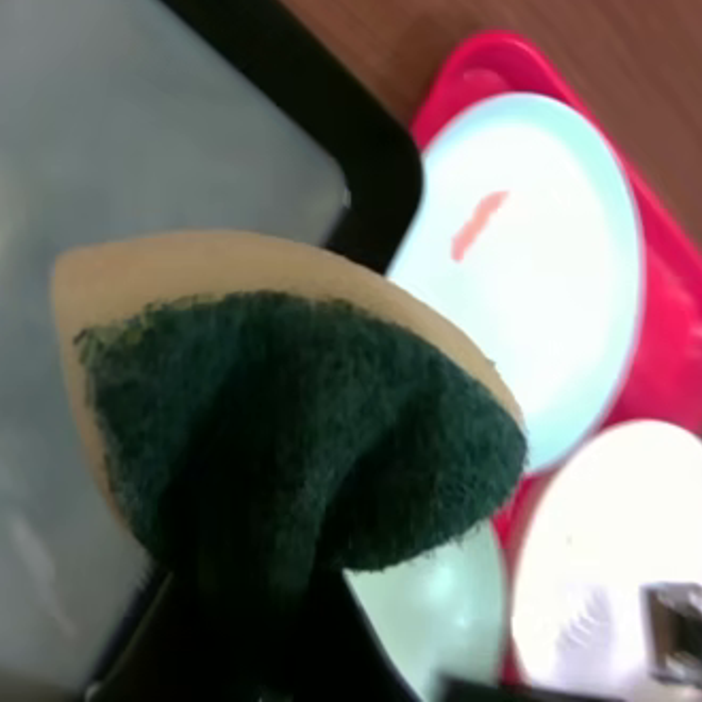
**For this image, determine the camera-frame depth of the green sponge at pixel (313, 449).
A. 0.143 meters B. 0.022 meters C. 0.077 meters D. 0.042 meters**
C

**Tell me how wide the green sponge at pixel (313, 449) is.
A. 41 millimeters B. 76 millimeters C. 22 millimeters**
A

